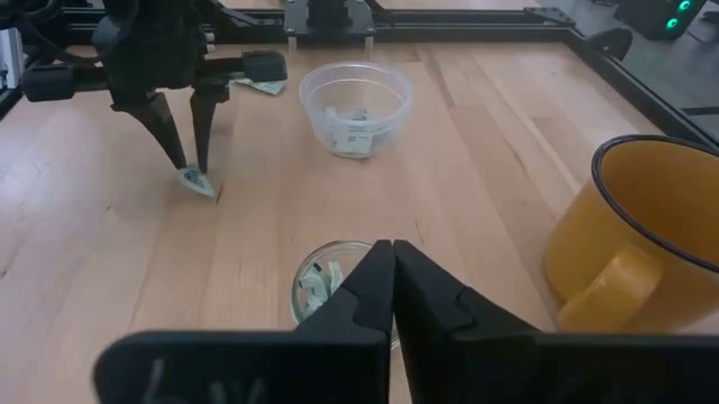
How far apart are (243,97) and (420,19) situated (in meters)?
0.302

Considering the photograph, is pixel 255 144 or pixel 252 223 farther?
pixel 255 144

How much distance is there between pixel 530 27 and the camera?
54.4 centimetres

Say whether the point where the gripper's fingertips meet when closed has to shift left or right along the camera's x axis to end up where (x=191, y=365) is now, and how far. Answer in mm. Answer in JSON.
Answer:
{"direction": "left", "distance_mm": 27}

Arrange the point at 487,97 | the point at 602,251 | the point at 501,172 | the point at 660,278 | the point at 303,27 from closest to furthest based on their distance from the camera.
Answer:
the point at 660,278 → the point at 602,251 → the point at 501,172 → the point at 487,97 → the point at 303,27

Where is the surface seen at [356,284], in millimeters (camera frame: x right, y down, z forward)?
(0, 17, 76)

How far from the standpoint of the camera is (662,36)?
105.95 inches

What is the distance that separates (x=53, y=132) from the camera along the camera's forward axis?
1.142 feet

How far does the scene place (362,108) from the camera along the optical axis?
1.262 feet

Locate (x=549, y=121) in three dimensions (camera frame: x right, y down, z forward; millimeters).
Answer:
(214, -90, 407)

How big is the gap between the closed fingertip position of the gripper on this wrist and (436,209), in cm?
20.9

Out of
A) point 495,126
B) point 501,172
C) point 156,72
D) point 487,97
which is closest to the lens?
point 156,72

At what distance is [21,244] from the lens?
0.865 feet

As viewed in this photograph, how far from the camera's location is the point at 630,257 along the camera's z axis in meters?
0.187

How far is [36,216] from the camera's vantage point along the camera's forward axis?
11.08 inches

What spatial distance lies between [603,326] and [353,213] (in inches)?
7.18

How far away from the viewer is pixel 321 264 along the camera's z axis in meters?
0.213

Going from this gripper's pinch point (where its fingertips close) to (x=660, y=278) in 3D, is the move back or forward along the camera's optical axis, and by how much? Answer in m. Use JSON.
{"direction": "forward", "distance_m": 0.073}

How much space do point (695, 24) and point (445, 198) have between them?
12.961 ft

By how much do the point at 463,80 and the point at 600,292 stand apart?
1.097 feet

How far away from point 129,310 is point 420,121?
310 mm

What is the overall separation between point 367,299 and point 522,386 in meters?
0.035

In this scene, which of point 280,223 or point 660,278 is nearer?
point 660,278

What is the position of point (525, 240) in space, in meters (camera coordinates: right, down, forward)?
(0.134, 0.031, 0.292)

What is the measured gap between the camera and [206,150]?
1.032 ft

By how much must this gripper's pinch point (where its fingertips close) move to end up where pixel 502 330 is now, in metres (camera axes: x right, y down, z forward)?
(0.013, 0.002, -0.050)
